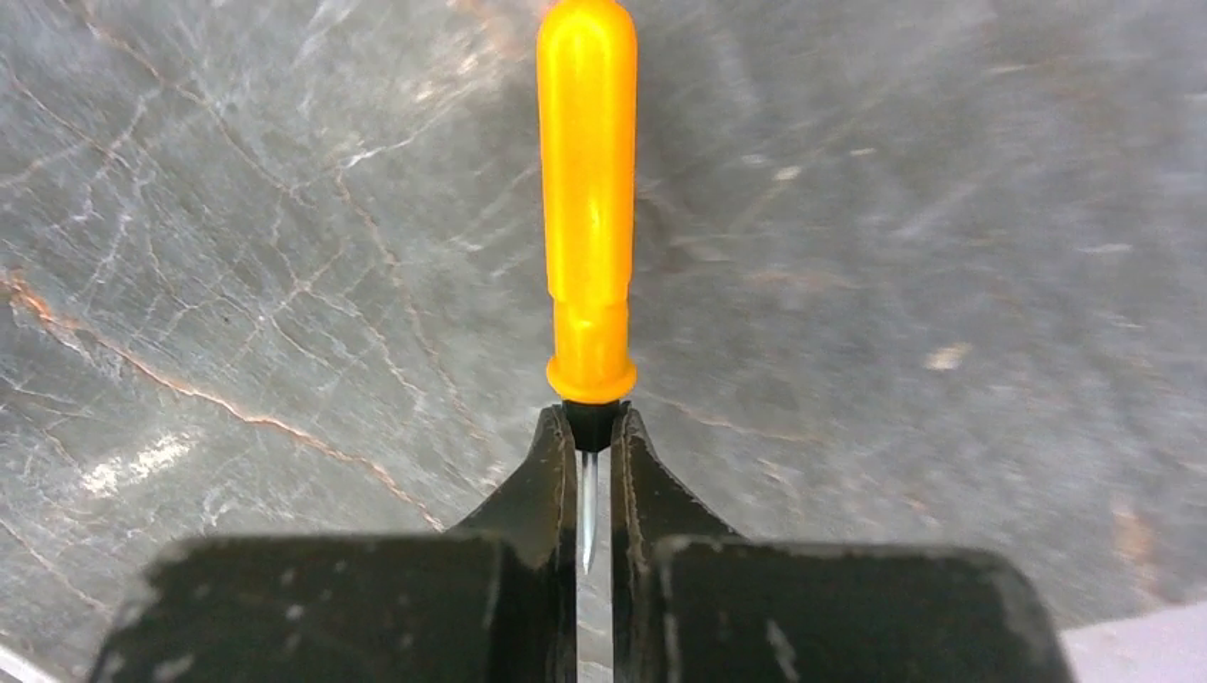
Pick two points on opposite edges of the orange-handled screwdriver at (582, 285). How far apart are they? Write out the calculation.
Actual size ~ 1.5 cm
Edge pixels: (548, 285), (628, 285)
Apparent size = 628 - 548 = 80 px
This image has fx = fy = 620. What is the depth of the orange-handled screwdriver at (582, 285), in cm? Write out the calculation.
Depth = focal length * actual size / apparent size = 620 * 1.5 / 80 = 11.6 cm
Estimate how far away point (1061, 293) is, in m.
0.155
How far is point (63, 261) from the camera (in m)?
0.144
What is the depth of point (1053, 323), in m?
0.160
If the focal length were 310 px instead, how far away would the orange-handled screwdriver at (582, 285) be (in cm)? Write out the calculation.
Depth = focal length * actual size / apparent size = 310 * 1.5 / 80 = 5.8 cm
